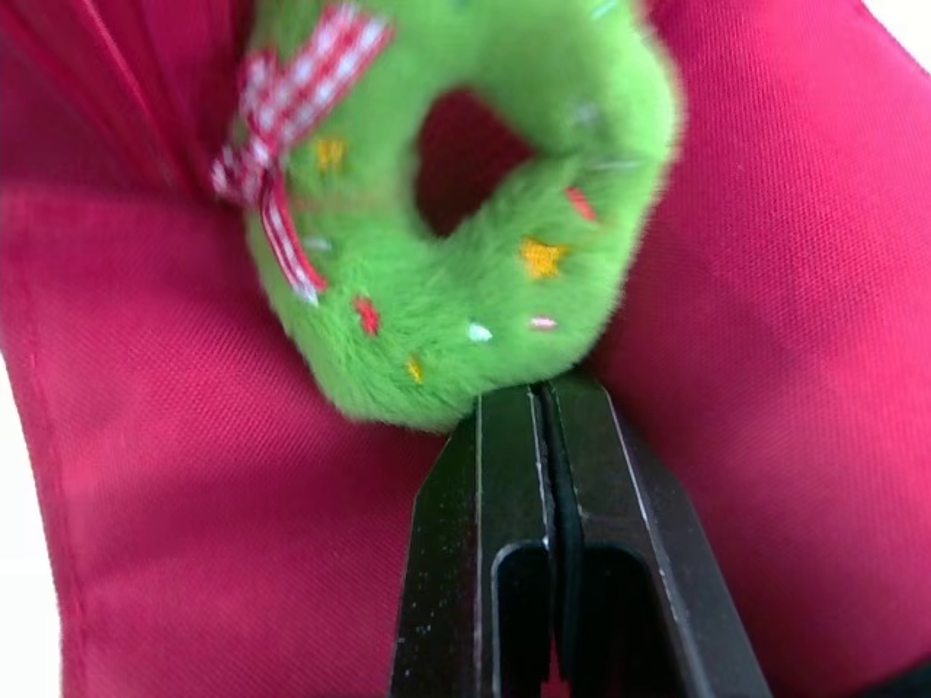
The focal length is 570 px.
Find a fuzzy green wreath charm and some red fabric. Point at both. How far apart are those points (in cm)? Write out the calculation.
Fuzzy green wreath charm: at (409, 320), depth ≈ 7.8 cm
Red fabric: at (227, 522), depth ≈ 8.9 cm
Offset across the image ≈ 4.3 cm
Depth offset = 8.9 - 7.8 = 1.1 cm
Straight-line distance = √(offset across the image² + depth offset²) = √(4.3² + 1.1²) = 4.4 cm
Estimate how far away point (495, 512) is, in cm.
6.1
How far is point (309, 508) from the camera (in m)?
0.088
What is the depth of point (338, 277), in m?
0.078
